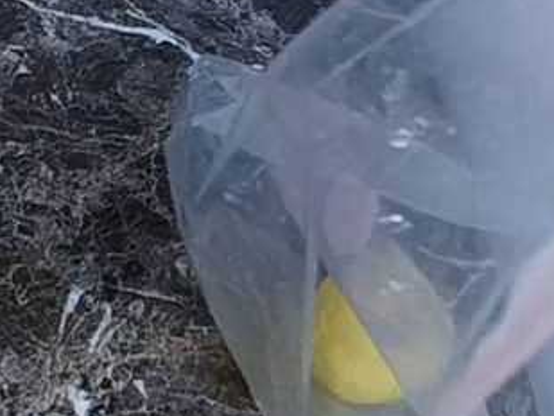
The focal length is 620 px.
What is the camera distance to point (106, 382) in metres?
0.252

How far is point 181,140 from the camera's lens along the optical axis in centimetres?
32.2

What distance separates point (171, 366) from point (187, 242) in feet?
0.208

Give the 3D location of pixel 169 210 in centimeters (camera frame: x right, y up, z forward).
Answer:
(-5.4, -0.1, 30.8)

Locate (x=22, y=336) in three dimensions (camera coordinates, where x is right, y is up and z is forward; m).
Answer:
(-0.105, -0.052, 0.235)

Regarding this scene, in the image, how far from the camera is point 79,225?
27.1 centimetres

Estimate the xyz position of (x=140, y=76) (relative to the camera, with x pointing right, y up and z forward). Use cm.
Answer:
(-7.4, 7.1, 32.4)

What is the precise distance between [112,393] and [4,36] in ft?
0.575

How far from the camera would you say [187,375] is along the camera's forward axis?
28.0cm

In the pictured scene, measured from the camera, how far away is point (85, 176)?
281 mm

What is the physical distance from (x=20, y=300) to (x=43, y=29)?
138mm

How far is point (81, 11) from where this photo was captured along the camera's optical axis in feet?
1.020

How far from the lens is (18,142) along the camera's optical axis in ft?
0.861

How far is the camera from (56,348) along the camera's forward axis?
0.798 ft

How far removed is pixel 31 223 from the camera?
0.255 m
